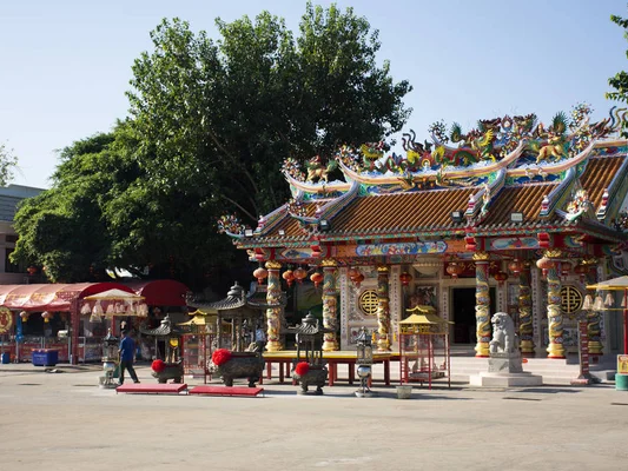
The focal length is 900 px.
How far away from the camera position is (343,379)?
90.4 ft

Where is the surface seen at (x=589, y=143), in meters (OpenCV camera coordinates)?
(8.62, -2.89, 28.09)

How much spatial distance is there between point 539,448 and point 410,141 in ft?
66.3

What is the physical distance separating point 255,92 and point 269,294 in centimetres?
1063

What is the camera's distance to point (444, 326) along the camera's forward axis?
79.4 feet

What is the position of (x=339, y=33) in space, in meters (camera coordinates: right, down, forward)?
(1.16, -9.05, 40.34)

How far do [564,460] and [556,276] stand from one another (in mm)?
15647

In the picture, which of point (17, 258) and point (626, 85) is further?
point (17, 258)

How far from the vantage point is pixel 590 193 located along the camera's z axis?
1123 inches

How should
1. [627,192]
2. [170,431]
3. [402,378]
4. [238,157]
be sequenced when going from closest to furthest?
1. [170,431]
2. [402,378]
3. [627,192]
4. [238,157]

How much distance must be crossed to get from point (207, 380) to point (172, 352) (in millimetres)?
3044

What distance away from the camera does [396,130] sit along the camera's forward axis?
4294 cm

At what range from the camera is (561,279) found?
1119 inches

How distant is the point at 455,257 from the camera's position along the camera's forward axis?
31200mm

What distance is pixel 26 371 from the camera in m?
33.3

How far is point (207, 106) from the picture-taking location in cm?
3775

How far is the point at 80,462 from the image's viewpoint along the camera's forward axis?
1140 centimetres

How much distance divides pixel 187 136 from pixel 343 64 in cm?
753

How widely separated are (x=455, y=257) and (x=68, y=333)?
1616cm

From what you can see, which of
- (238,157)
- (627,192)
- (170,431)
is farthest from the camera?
(238,157)

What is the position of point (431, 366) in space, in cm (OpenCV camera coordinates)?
(341, 380, 2604)

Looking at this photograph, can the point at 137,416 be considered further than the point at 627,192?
No

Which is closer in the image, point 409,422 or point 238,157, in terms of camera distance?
point 409,422
